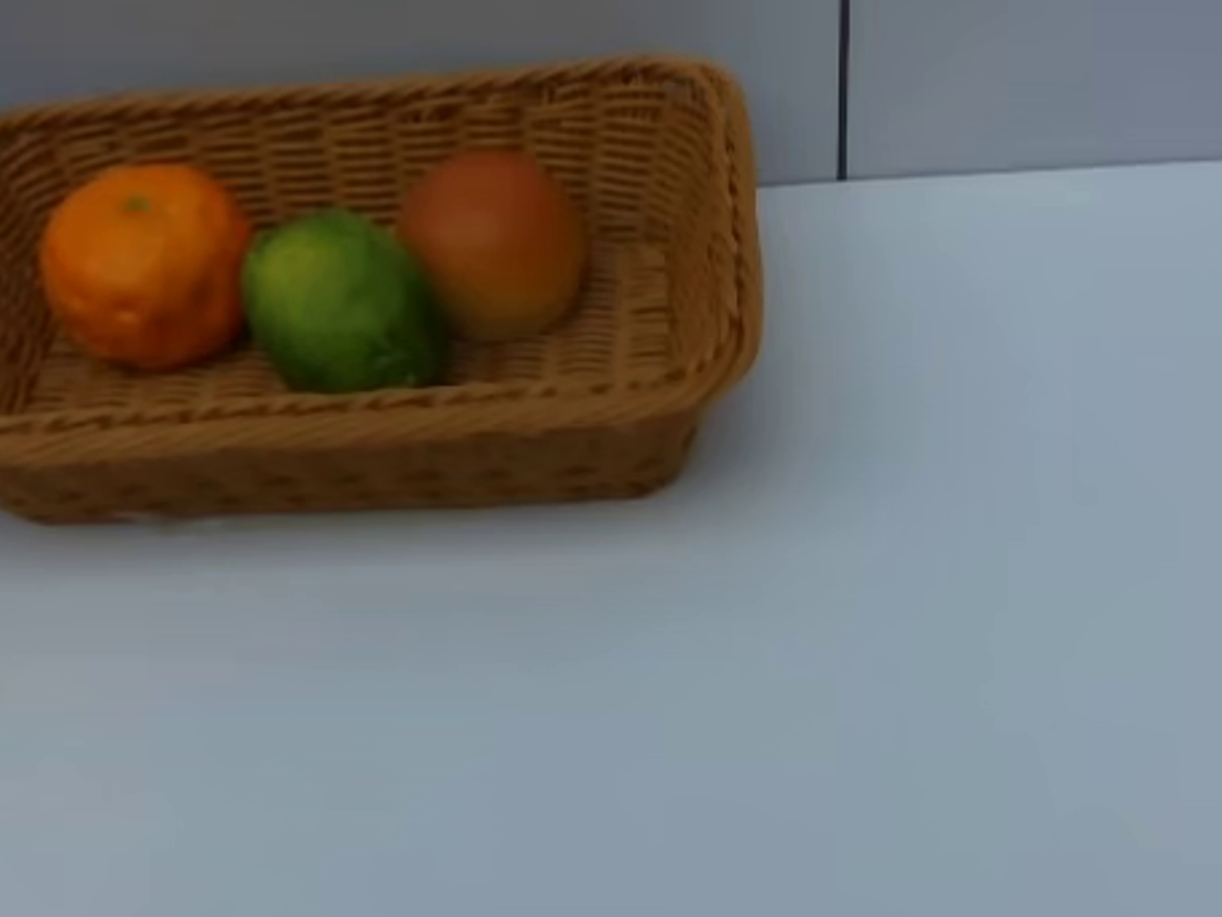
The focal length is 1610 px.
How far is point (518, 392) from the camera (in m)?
0.489
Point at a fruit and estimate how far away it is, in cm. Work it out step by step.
Location: (143, 248)
Opposite edges: (146, 164), (146, 368)
Apparent size = 368 − 164 = 204 px
True size ≈ 7.2 cm
Distance from the camera = focal length × true size / apparent size = 1610 × 7.2 / 204 = 56.8 cm
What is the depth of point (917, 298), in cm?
61.4
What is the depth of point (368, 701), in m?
0.496
